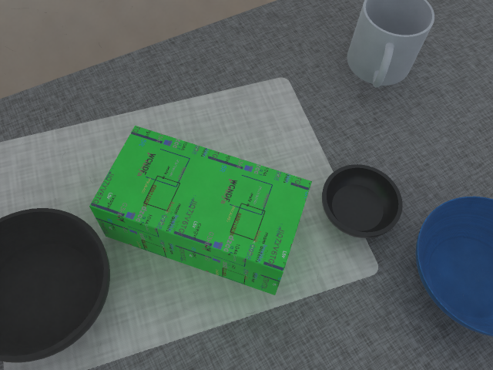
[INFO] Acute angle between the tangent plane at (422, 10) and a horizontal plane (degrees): 90
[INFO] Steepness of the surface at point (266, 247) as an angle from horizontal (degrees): 0
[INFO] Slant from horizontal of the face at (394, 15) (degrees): 90
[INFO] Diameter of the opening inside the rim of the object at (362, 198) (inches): 3.1
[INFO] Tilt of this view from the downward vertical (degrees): 29
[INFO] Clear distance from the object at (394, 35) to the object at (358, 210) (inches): 4.5
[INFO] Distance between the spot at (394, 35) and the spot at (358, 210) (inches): 8.4
